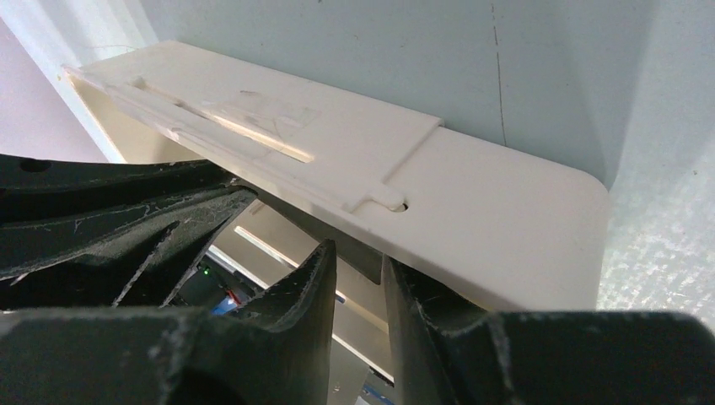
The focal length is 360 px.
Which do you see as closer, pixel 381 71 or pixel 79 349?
pixel 79 349

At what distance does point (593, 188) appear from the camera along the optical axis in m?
0.104

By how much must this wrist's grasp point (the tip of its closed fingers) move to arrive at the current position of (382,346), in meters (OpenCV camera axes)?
(0.010, 0.046, 0.012)

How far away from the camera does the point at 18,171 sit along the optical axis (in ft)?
0.458

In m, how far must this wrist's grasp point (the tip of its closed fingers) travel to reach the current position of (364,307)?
0.041

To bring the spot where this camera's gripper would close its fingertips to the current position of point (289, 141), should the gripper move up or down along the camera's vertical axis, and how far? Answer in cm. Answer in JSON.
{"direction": "up", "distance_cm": 3.8}

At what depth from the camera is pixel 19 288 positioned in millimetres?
132

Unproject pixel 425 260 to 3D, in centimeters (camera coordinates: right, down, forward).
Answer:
(1.5, 1.3, 8.5)

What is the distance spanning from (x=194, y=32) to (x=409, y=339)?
205 millimetres

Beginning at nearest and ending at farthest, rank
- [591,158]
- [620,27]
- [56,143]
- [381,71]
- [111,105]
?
[620,27] → [591,158] → [381,71] → [111,105] → [56,143]

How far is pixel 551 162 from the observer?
0.113 metres

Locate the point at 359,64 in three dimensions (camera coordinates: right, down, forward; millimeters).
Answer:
(0, -55, 143)

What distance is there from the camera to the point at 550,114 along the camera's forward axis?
109 mm

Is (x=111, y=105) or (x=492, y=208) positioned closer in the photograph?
(x=492, y=208)

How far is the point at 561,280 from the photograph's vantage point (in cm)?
8.0

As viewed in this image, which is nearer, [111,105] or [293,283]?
[293,283]

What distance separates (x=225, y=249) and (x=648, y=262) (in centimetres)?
19.1

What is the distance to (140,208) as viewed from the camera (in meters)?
0.148

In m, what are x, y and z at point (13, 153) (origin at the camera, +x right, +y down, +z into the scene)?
(-0.547, -0.080, 0.567)

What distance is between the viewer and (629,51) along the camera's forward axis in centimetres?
8.8

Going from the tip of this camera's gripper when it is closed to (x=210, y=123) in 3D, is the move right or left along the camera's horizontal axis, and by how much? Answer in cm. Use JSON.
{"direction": "left", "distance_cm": 5.5}

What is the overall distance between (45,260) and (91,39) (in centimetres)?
27.6

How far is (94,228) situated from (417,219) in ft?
0.411

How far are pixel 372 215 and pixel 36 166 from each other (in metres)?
0.143

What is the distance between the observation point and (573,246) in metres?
0.086

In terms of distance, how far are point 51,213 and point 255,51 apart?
0.369 feet

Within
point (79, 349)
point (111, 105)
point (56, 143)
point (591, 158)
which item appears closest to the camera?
point (79, 349)
